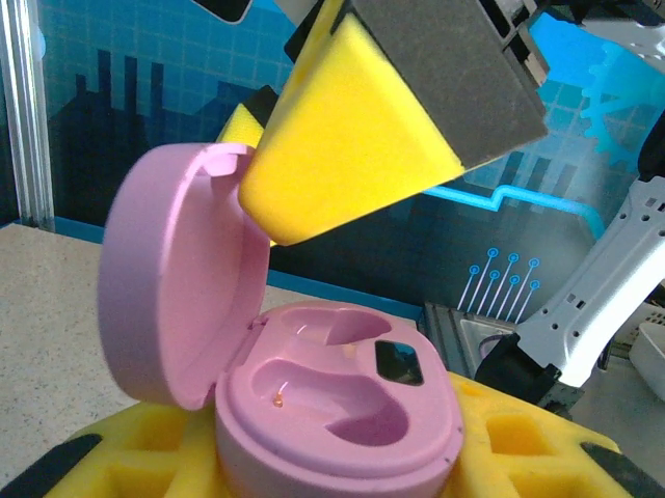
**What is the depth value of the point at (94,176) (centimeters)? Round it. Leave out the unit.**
71

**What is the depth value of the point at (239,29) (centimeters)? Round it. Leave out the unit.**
59

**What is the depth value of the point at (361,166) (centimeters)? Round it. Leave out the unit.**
7

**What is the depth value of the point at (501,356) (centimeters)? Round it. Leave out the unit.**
39

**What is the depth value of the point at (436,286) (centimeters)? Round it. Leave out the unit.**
72

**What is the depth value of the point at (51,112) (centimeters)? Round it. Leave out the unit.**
67

